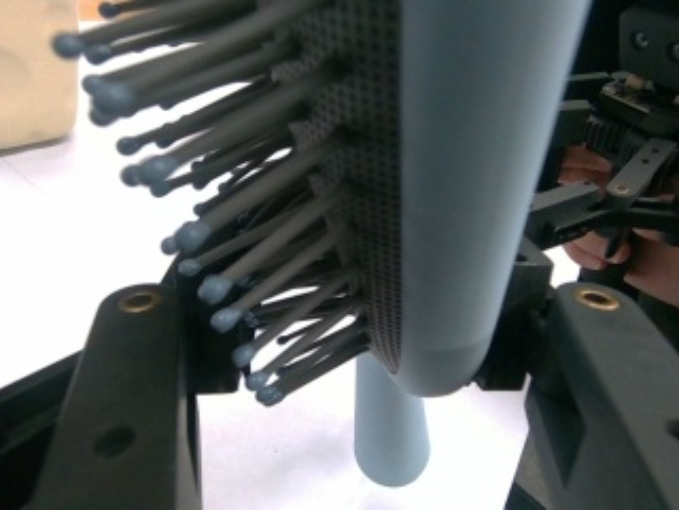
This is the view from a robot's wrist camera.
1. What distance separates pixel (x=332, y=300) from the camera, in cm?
8.5 centimetres.
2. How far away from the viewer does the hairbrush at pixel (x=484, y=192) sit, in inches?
2.3 inches.
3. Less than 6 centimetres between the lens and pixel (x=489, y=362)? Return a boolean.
False
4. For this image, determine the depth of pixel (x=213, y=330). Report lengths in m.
0.082 metres.
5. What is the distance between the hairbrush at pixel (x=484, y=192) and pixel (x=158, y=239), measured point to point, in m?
0.243 metres.
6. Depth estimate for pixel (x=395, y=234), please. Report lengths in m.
0.066 metres.
